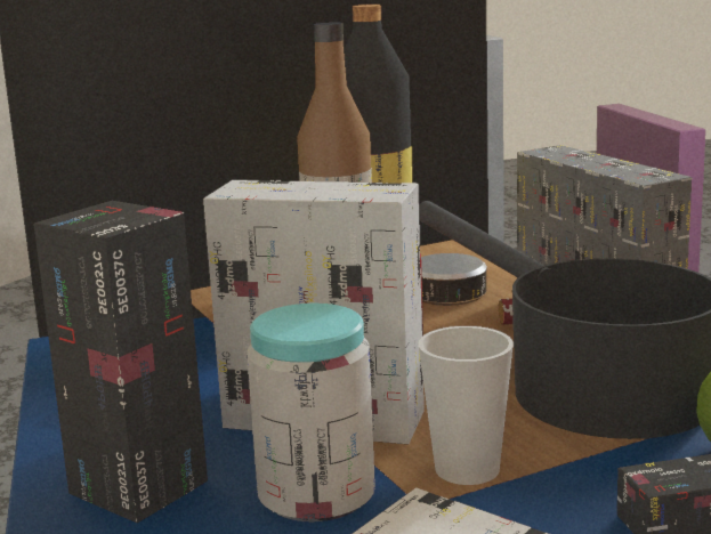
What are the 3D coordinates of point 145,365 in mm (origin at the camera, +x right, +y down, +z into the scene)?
(-145, 68, 734)

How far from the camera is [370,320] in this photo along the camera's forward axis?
2.704 feet

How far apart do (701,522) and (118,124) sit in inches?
35.61

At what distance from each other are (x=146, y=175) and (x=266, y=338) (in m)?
0.719

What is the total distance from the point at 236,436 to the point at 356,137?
35.8 centimetres

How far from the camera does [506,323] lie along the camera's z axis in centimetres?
108.3

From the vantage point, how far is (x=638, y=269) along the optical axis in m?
0.966

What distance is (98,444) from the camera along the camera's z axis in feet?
2.474

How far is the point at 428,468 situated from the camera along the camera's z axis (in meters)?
0.812

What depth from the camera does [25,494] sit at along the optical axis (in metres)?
0.797

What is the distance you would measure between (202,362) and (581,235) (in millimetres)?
388

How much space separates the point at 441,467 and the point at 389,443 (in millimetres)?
70

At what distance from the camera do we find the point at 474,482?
78.5 cm

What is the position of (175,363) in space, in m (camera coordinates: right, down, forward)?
(-0.128, 0.068, 0.758)

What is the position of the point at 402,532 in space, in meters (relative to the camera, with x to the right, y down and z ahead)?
(0.030, 0.172, 0.701)

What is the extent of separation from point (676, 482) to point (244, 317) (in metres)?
0.344

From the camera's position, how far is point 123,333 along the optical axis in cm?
71.3

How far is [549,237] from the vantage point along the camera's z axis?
1097 millimetres
